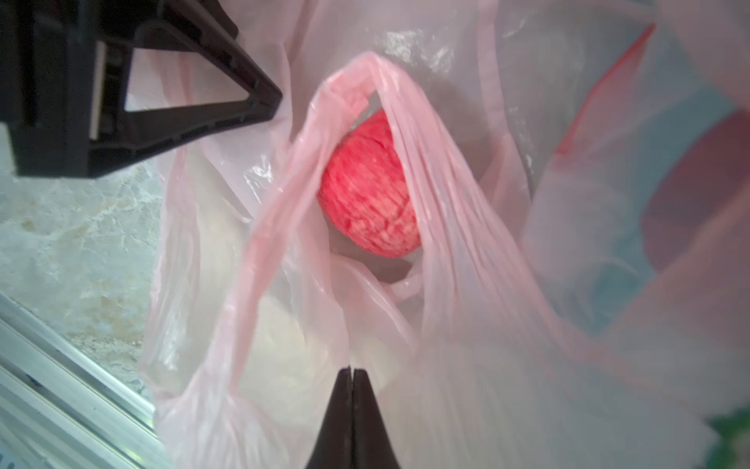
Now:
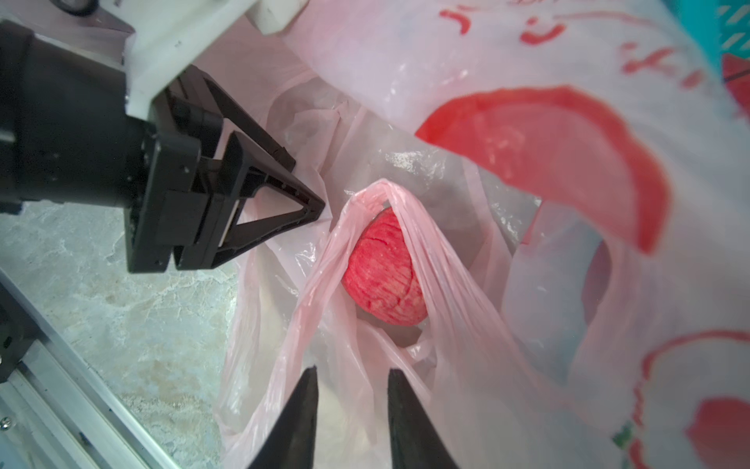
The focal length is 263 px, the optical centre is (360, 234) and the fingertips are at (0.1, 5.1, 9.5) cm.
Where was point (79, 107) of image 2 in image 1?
out of view
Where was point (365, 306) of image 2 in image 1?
[342, 227]
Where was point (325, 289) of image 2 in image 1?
[289, 214]
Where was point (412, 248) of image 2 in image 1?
[405, 154]
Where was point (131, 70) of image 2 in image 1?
out of view
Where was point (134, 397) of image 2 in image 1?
[84, 336]
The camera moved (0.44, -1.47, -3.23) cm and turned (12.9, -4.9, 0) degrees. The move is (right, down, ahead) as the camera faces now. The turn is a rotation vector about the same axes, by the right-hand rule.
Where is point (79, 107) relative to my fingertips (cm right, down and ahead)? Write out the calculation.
Match in image 1: out of view, so can't triangulate
Depth ≈ 9.2 cm
Right of the camera ≈ -9.9 cm
Down from the camera ≈ -4.2 cm
Offset = (right, down, depth) - fingertips = (-9.9, -4.2, 9.2) - (0.1, 5.1, 9.5) = (-10.0, -9.3, -0.3) cm
Is that point where the fingertips would close? no
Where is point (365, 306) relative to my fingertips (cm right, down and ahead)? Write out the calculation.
Match in image 1: (342, 227)
Lens distortion: small, but non-square pixels can throw off triangulation
Depth ≈ 15.4 cm
Right of the camera ≈ 0.3 cm
Down from the camera ≈ 3.9 cm
Offset = (right, down, depth) - fingertips = (0.3, 3.9, 15.4) - (0.1, 5.1, 9.5) = (0.2, -1.2, 5.9) cm
Is that point where the fingertips would close? no
